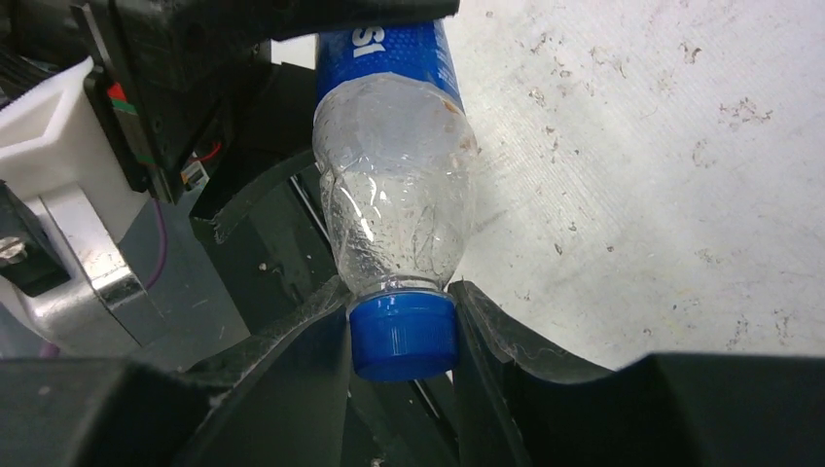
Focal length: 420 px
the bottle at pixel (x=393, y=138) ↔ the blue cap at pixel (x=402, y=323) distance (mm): 56
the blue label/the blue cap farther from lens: blue label
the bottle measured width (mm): 48
